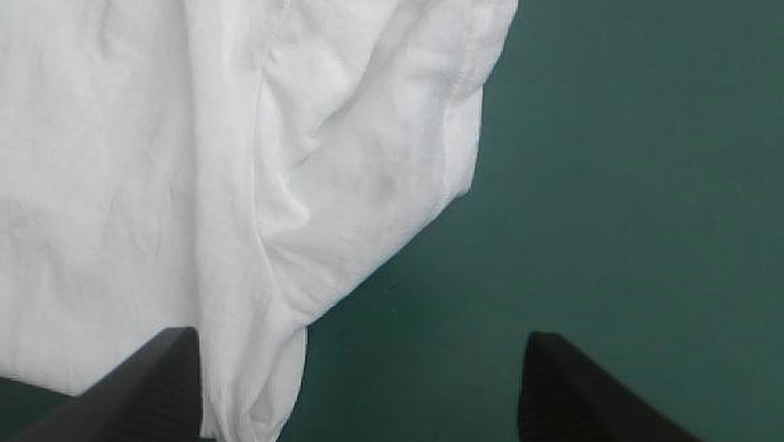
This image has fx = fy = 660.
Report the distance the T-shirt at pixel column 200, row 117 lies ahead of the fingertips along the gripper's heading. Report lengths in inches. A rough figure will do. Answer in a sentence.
Only counting the approach direction, the T-shirt is forward of the fingertip plane by 6 in.
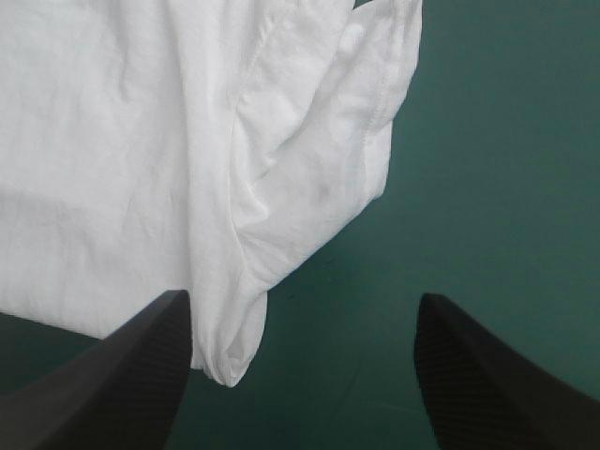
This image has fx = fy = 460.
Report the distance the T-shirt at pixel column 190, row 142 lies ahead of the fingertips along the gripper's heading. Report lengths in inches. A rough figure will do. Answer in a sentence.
Only counting the approach direction, the T-shirt is forward of the fingertip plane by 6 in.
